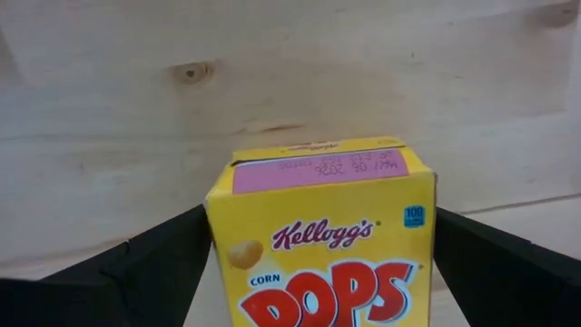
Q: Need depth of point <401, 276> from the camera. Give it in mm.
A: 102 mm
Q: Distance of point <235, 175> from the lens, in mm?
A: 99 mm
Q: is point <388, 60> closer than 220 mm to the camera
(yes/no)
A: yes
